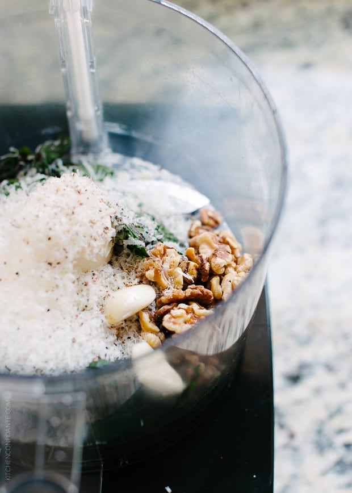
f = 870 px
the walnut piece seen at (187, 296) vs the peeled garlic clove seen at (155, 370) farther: The walnut piece
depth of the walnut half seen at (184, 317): 41.1 centimetres
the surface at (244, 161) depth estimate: 46.8 centimetres
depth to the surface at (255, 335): 45.5 centimetres
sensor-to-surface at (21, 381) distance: 34.3 centimetres
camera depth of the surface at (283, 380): 52.3 centimetres
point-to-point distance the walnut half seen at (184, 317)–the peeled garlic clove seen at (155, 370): 5.2 centimetres
